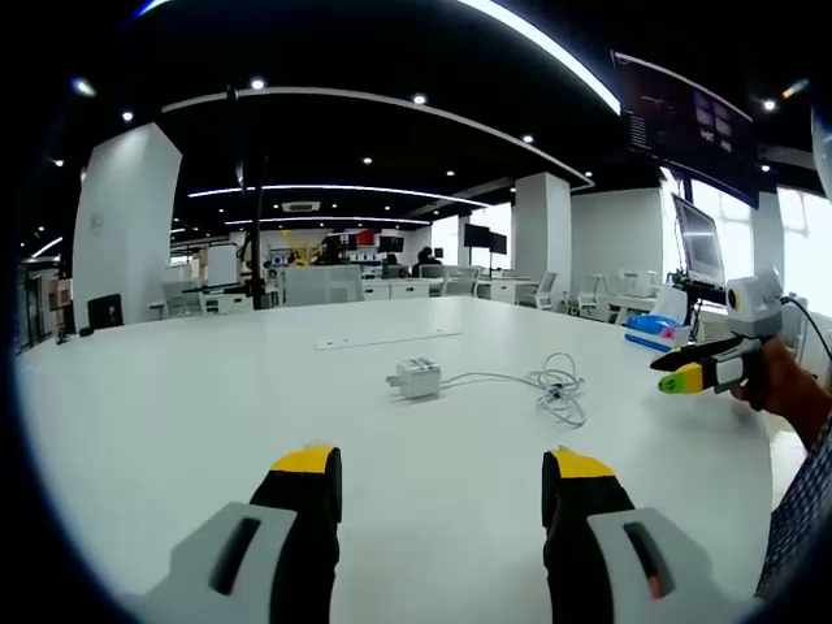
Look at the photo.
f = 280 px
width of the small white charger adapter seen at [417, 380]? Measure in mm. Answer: 57
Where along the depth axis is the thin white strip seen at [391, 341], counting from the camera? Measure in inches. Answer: 20.5
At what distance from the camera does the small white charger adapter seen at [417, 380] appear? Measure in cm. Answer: 28.1
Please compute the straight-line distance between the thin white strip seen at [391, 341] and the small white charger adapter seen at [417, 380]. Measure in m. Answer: 0.249
